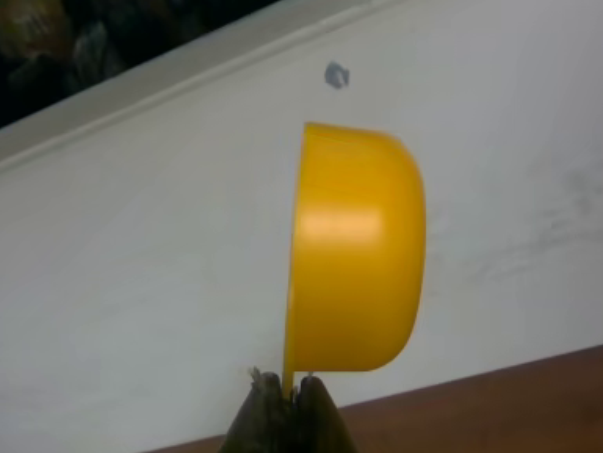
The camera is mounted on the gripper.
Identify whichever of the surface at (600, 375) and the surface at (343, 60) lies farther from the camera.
The surface at (600, 375).
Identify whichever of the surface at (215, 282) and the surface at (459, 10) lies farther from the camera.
The surface at (215, 282).
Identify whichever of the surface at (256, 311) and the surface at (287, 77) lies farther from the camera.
The surface at (256, 311).
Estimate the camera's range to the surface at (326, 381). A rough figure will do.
0.54 m.
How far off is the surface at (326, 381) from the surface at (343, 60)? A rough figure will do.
0.33 m.
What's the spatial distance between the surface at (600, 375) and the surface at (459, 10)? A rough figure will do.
0.35 m.
